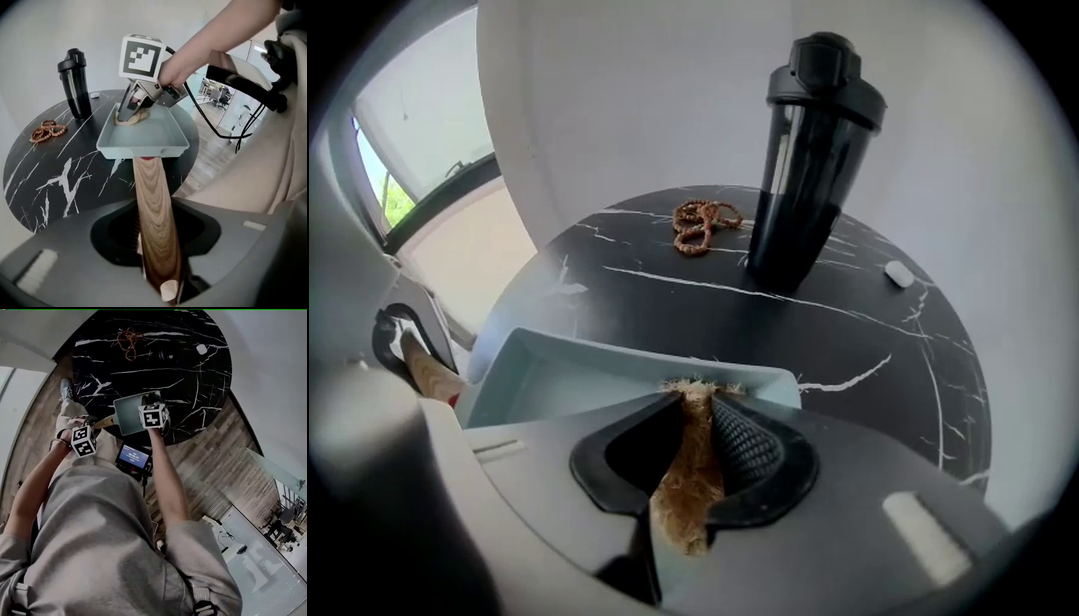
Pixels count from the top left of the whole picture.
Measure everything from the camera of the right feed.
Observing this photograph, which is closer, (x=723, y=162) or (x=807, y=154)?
(x=807, y=154)

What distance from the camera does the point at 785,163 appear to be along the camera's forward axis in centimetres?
11.3

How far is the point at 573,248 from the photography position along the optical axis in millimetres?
245

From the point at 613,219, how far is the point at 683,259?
18.7 centimetres

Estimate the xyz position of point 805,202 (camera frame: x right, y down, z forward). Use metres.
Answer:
(0.090, -0.083, 0.124)

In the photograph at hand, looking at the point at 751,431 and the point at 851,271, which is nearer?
the point at 751,431

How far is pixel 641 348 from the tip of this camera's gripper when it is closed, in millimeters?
56

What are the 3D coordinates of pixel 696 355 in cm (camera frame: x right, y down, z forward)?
(0.1, 4.1, 14.2)

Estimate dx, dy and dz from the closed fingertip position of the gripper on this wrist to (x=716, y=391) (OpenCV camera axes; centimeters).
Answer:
(2.1, 0.2, 0.0)

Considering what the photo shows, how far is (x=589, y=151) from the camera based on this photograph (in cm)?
40.2

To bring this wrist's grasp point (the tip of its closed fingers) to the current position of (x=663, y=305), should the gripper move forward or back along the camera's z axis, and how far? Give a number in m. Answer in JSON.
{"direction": "forward", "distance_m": 0.068}

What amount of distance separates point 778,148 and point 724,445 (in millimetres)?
212

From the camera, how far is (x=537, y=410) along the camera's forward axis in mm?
102

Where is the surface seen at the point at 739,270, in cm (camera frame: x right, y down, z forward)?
(5.4, -4.1, 21.3)

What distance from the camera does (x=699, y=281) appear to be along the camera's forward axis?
19.8cm

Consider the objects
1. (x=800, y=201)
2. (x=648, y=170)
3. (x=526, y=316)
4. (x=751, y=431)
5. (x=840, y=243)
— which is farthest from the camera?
(x=648, y=170)

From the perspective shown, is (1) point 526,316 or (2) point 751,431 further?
(1) point 526,316

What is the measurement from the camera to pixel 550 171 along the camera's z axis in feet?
1.253

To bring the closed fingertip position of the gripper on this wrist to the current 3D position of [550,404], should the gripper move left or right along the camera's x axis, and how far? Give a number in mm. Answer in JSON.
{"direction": "left", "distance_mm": 102}

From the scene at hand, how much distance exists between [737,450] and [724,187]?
0.552 m

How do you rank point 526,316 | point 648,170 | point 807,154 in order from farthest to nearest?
point 648,170, point 526,316, point 807,154

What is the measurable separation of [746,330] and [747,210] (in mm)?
295

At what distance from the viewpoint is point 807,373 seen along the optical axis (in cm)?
13.1

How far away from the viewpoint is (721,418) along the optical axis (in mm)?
93

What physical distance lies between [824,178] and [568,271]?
0.938 ft

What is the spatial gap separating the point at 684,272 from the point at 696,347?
94 millimetres

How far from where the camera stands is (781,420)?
64mm
